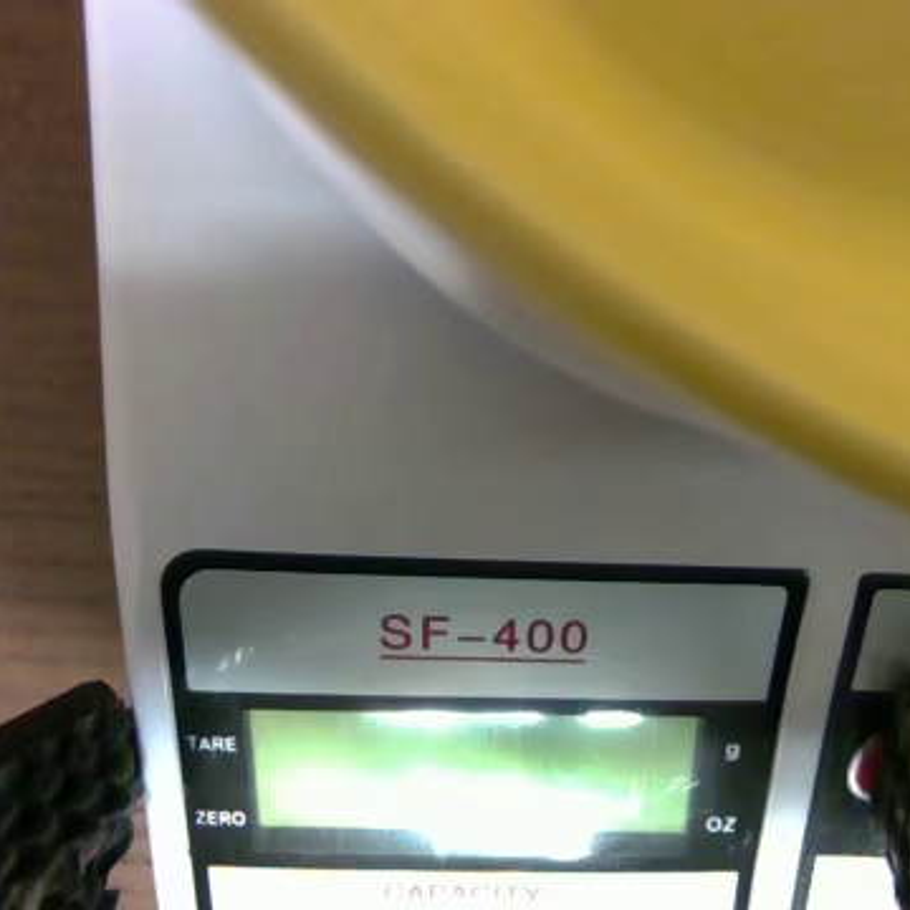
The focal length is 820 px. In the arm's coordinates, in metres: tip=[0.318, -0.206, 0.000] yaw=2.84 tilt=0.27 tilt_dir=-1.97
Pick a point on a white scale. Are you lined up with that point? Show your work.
White scale: at (494, 595)
Spot straight below the gripper: (516, 746)
Gap right in the picture ≈ -0.003 m
Gap up in the picture ≈ 0.020 m
Picture right, in the arm's axes = (cos(yaw), sin(yaw)) = (cos(2.84), sin(2.84)) = (-0.955, 0.297)
Picture up, in the arm's axes = (-sin(yaw), cos(yaw)) = (-0.297, -0.955)
Move = gap right * picture right + gap up * picture up = -0.003 * (-0.955, 0.297) + 0.020 * (-0.297, -0.955) = (-0.003, -0.020) m
New position = tip + move = (0.318, -0.206) + (-0.003, -0.020) = (0.315, -0.226) m
Length of the move = sqrt((-0.003)^2 + (-0.020)^2) = 0.02022 m
Lined up (within 0.02 m)? 0.02022 >= 0.02, so no
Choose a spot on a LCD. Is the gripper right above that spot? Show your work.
LCD: at (509, 782)
Spot straight below the gripper: (516, 746)
Gap right in the picture ≈ -0.001 m
Gap up in the picture ≈ -0.003 m
Picture right, in the arm's axes = (cos(yaw), sin(yaw)) = (cos(2.84), sin(2.84)) = (-0.955, 0.297)
Picture up, in the arm's axes = (-sin(yaw), cos(yaw)) = (-0.297, -0.955)
Move = gap right * picture right + gap up * picture up = -0.001 * (-0.955, 0.297) + (-0.003) * (-0.297, -0.955) = (0.002, 0.003) m
New position = tip + move = (0.318, -0.206) + (0.002, 0.003) = (0.320, -0.203) m
Length of the move = sqrt(0.002^2 + 0.003^2) = 0.004 m
Lined up (within 0.02 m)? 0.004 < 0.02, so yes
